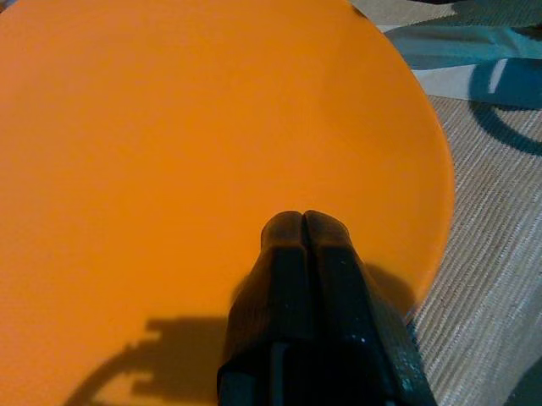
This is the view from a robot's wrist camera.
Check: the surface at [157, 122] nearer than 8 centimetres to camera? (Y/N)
N

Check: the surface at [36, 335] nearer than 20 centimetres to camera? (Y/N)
Y

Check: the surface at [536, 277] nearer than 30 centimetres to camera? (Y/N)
Y

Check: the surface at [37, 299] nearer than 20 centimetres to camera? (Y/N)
Y

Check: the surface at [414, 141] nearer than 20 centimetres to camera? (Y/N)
Y

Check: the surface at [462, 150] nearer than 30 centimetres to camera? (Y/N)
Y

